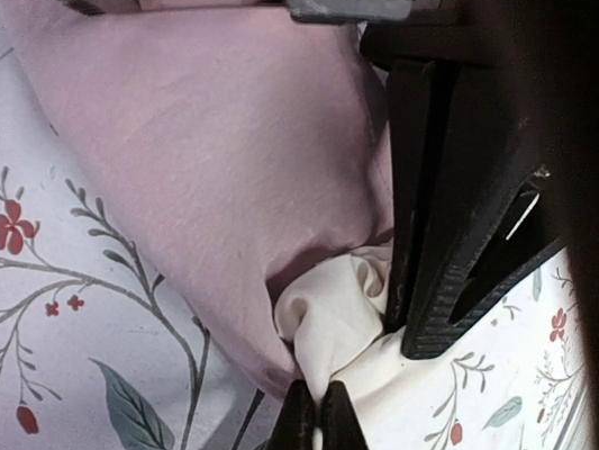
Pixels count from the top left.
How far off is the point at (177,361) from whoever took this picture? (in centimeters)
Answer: 9.3cm
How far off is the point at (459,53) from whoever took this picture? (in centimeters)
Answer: 7.0cm
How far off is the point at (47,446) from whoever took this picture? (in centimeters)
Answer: 7.6cm
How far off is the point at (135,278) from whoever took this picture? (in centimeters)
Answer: 9.1cm
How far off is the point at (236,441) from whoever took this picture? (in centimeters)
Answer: 9.7cm
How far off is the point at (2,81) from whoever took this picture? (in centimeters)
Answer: 7.7cm
